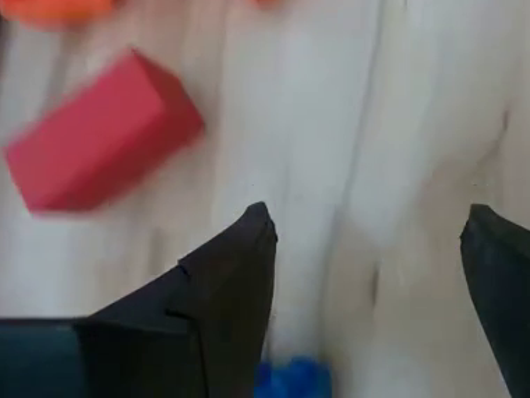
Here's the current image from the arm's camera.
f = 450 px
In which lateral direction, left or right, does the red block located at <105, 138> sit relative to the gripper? Left
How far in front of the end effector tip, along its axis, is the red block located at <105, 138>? 46 millimetres
